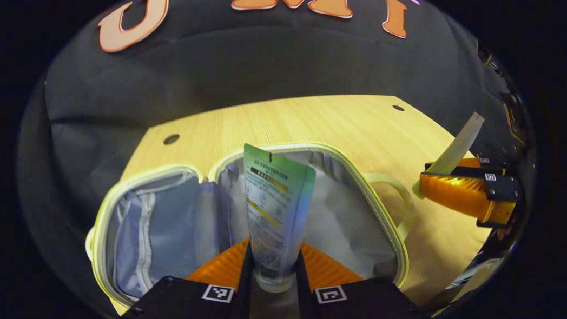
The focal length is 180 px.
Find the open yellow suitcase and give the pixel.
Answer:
(383, 208)

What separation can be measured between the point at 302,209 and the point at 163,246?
24.1 centimetres

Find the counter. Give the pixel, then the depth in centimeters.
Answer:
(275,122), 50.8 centimeters

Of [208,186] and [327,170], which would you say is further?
[327,170]

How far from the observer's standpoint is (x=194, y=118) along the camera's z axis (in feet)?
1.859

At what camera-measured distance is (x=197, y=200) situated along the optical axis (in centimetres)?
21.4

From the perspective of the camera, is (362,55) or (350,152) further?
(362,55)

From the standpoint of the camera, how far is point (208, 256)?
148 mm

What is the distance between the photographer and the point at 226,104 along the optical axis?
1.869ft

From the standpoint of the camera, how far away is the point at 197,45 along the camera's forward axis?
348 mm

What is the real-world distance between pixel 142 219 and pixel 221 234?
0.175m

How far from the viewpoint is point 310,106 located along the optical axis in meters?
0.585

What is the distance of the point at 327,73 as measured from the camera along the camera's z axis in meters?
0.553

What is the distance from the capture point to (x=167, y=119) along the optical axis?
52.4 centimetres

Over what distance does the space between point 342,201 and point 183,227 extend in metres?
0.243

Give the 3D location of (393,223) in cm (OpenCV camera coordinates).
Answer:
(13.5, 8.5, 16.6)

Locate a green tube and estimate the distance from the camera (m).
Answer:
[275, 208], 0.085 m

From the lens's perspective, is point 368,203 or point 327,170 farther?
point 327,170

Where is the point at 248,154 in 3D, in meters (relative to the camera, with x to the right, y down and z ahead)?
(-0.018, -0.003, 0.089)

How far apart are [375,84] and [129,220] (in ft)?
3.119
